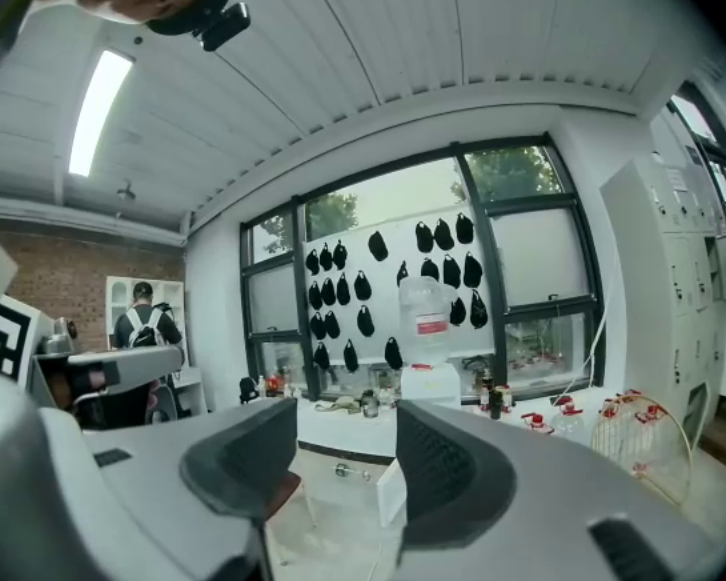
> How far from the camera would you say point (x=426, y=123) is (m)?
1.357m
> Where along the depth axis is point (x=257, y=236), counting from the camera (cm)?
235.7cm
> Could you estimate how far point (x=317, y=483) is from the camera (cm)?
107.2cm
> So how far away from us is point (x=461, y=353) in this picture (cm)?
146.9cm
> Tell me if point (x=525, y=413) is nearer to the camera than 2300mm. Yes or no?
Yes
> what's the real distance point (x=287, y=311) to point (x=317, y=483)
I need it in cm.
158.3cm
